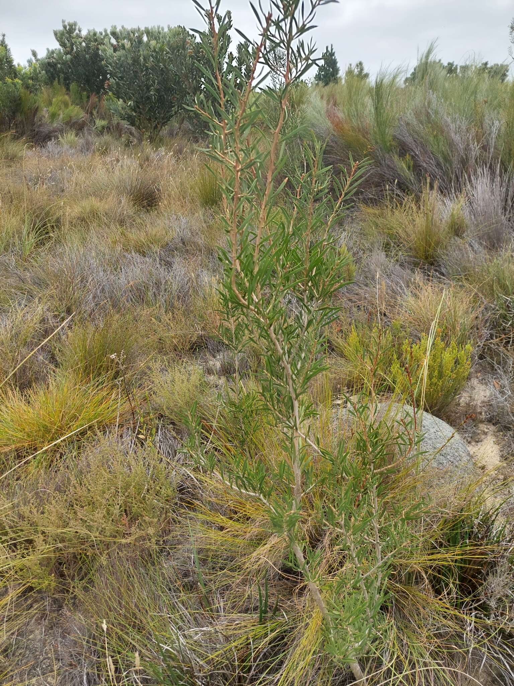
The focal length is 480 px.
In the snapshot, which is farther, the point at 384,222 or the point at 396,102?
the point at 396,102

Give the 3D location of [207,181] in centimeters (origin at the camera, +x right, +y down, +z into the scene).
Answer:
(-50, -166, 491)

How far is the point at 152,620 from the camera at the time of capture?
1.40m

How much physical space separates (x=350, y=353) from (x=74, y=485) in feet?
4.50

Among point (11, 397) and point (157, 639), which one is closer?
point (157, 639)

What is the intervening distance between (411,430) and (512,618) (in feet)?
1.94

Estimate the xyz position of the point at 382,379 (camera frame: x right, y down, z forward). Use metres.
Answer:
(0.60, 0.18, 2.30)

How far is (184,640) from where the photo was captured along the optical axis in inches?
52.4

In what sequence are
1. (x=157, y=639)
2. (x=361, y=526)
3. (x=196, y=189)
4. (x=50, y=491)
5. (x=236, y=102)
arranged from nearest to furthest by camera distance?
(x=236, y=102)
(x=361, y=526)
(x=157, y=639)
(x=50, y=491)
(x=196, y=189)

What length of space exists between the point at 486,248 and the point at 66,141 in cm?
736

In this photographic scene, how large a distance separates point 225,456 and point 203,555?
0.42m

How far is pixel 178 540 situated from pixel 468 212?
3189 mm

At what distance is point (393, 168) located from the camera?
466 centimetres

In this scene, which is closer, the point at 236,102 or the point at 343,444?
the point at 236,102

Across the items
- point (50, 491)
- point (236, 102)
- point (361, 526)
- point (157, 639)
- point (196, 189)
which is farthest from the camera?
point (196, 189)

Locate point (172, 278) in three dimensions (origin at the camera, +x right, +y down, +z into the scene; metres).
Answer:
(-0.59, -0.45, 3.37)

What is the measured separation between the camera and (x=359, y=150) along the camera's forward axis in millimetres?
4820

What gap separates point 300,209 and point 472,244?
2.86 metres

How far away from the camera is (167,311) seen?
3.18 meters

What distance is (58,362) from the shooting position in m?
2.69

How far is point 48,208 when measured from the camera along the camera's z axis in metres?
4.54

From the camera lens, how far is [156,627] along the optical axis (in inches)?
54.3

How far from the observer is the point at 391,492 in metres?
1.63
